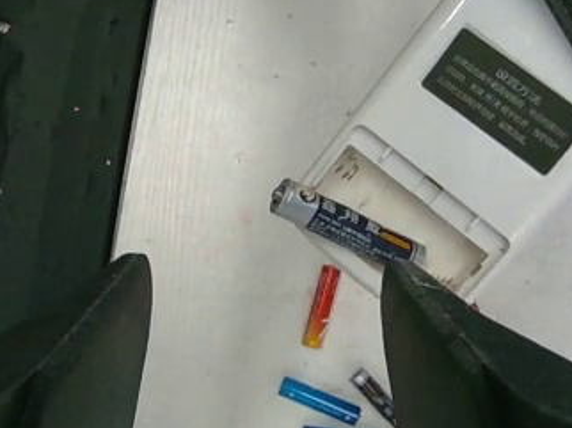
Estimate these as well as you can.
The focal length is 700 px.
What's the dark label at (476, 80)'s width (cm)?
1.6

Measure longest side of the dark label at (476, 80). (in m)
0.036

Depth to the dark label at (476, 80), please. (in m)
0.165

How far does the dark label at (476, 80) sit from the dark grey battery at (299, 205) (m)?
0.052

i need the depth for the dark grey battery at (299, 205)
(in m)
0.175

